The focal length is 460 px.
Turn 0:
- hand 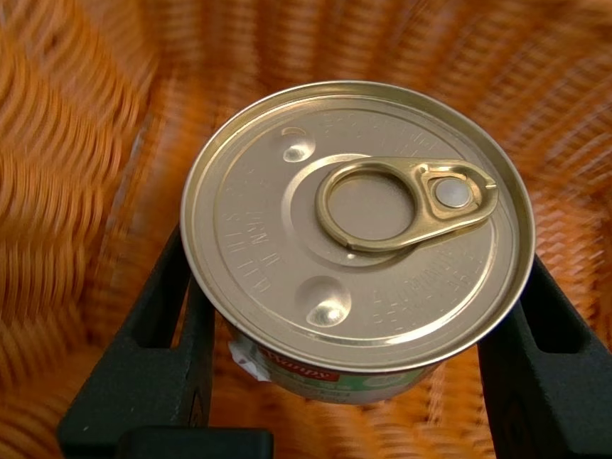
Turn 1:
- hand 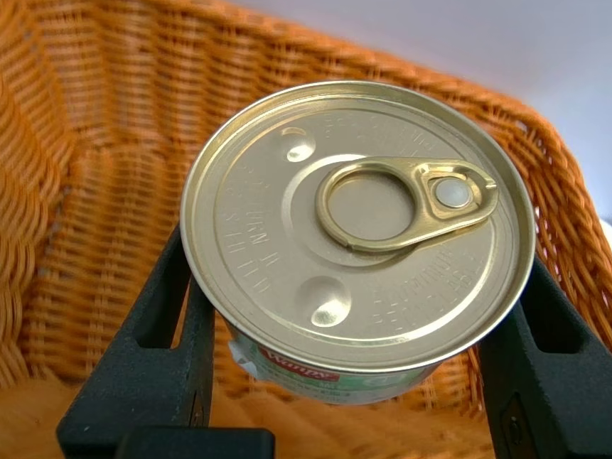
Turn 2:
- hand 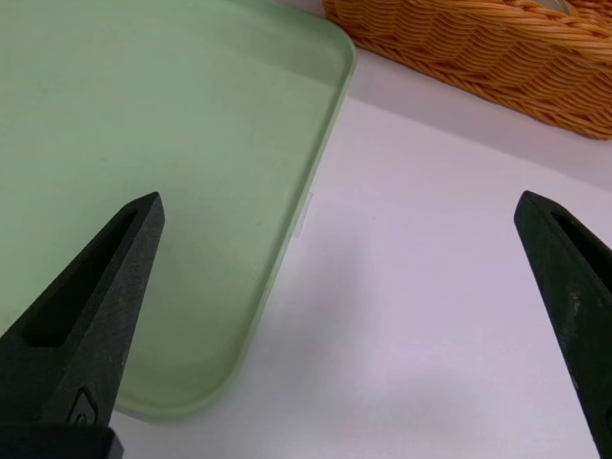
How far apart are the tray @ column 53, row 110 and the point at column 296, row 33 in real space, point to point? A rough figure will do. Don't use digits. Seventeen centimetres
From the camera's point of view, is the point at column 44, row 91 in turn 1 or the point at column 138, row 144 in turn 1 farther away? The point at column 138, row 144 in turn 1
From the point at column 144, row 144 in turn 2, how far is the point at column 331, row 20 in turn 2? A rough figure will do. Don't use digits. Sixteen centimetres
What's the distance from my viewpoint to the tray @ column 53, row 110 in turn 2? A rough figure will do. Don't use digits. Twenty-six centimetres
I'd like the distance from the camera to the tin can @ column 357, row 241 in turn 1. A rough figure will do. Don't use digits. Nine centimetres
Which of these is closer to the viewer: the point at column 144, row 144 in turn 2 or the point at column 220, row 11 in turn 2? The point at column 144, row 144 in turn 2
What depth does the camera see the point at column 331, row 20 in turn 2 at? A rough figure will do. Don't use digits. Thirty-two centimetres
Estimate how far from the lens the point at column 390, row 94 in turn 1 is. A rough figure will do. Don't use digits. Eleven centimetres
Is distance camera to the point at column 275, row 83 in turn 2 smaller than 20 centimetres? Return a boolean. False
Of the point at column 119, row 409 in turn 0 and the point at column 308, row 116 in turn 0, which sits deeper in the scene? The point at column 308, row 116 in turn 0
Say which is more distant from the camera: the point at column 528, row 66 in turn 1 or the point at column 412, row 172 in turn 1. The point at column 528, row 66 in turn 1
